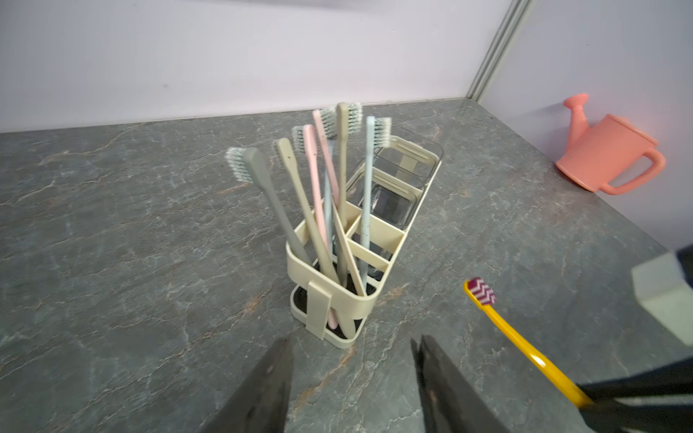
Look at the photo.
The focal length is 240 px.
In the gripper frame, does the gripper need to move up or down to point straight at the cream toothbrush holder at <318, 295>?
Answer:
down
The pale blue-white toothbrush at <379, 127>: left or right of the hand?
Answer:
right
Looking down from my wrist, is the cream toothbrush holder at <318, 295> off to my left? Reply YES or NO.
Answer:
YES
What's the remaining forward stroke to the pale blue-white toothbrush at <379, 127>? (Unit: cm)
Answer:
10.8 cm
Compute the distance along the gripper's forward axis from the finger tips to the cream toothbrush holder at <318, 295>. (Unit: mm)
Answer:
79 mm
